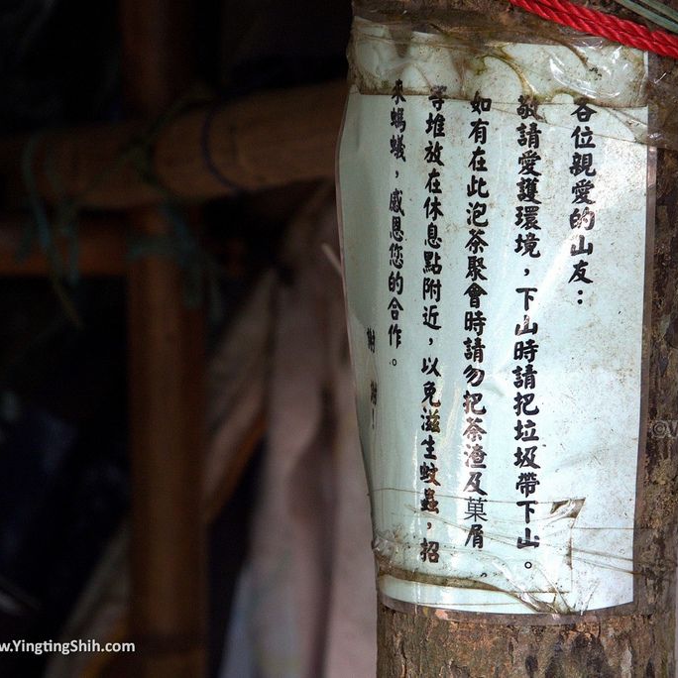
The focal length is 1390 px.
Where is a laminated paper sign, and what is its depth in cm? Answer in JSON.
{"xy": [497, 315], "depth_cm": 71.1}
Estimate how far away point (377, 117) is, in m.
0.742
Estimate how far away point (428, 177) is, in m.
0.723
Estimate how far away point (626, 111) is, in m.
0.713
